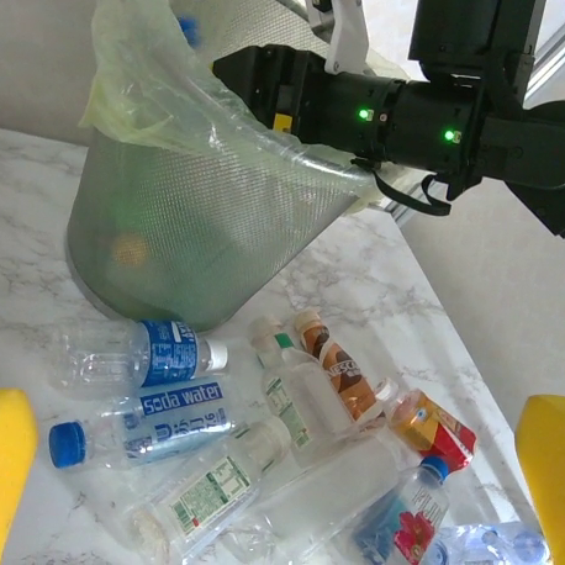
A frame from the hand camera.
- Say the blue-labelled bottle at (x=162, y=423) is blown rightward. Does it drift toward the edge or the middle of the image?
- The middle
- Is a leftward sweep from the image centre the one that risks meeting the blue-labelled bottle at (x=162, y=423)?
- Yes
